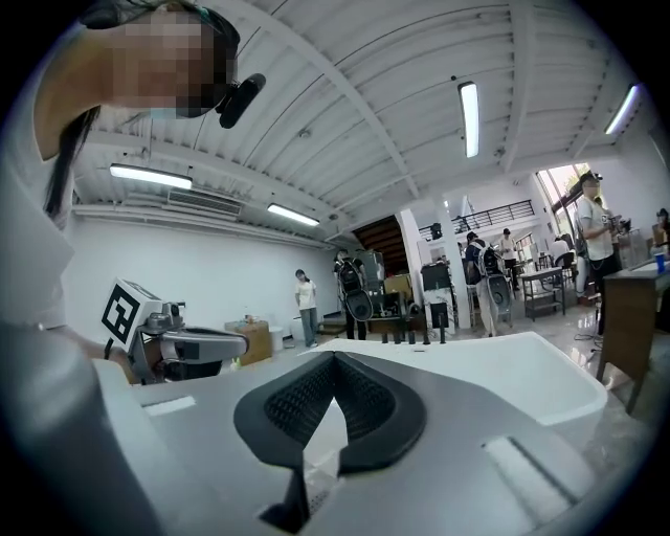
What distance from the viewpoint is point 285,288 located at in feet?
12.513

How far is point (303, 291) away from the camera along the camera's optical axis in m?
2.987

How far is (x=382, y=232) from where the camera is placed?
4127 millimetres

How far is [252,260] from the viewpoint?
10.795 ft

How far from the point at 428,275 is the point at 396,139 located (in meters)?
2.480

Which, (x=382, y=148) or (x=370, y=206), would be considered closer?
(x=382, y=148)

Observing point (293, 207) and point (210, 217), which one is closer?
point (210, 217)

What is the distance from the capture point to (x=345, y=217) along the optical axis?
11.925 feet

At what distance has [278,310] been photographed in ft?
11.710

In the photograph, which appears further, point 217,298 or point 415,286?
point 415,286

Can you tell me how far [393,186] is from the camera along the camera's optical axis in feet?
9.065

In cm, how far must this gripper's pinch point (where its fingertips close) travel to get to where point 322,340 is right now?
353.0

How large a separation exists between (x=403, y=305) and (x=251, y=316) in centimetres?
278.2

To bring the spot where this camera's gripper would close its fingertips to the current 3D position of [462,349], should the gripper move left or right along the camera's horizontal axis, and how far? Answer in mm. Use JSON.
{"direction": "right", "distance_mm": 705}

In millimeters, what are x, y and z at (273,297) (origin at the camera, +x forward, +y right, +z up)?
(3531, -1452, -615)

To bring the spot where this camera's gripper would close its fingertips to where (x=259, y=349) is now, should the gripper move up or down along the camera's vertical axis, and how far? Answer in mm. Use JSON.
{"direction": "down", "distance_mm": 1215}

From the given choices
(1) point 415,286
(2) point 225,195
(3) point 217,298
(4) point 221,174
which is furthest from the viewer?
(1) point 415,286

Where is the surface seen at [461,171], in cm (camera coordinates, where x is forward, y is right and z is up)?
(220.5, 233.2, 187.5)

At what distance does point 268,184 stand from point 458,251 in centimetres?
331.1

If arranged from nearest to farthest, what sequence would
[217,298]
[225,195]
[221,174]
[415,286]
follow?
[221,174] < [225,195] < [217,298] < [415,286]

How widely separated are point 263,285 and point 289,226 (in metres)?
1.563

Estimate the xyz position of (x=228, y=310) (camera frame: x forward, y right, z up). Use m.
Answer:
(2.714, -2.098, -0.761)

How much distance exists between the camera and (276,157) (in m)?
1.765

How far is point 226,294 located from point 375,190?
3354 millimetres

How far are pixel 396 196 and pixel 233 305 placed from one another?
4.031m

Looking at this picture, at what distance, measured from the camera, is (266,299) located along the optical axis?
3375mm

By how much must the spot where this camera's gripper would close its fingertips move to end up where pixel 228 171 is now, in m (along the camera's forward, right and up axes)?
(1.498, -1.370, 1.343)
